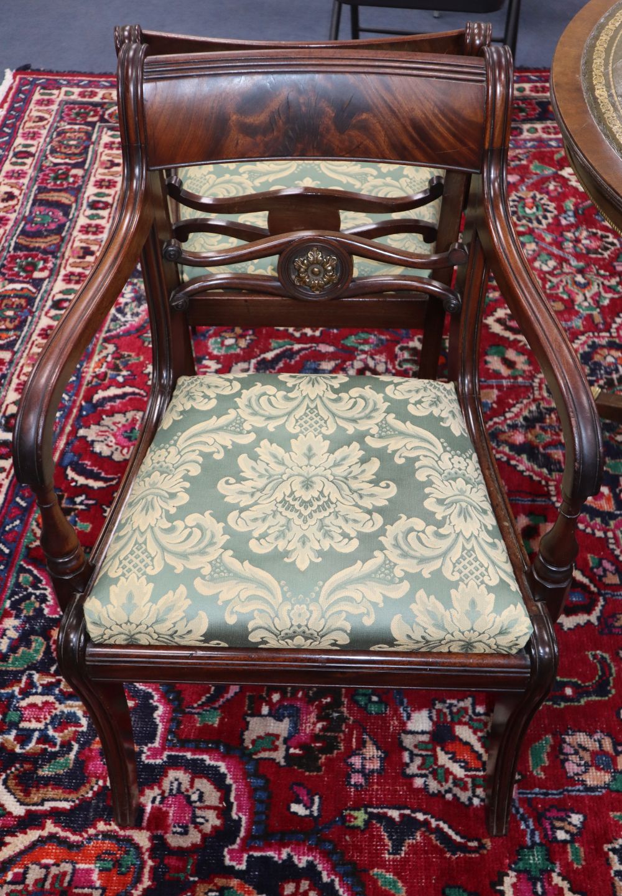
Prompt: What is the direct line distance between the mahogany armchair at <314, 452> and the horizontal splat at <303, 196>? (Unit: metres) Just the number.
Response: 0.32

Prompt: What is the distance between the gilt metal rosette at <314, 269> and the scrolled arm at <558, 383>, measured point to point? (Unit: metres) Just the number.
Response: 0.34

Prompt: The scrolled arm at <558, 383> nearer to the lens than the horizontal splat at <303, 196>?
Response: yes

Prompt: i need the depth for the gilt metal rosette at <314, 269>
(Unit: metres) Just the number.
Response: 1.45

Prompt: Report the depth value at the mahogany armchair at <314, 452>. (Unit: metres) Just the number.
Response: 1.44

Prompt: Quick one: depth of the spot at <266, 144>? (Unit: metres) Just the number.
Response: 1.42

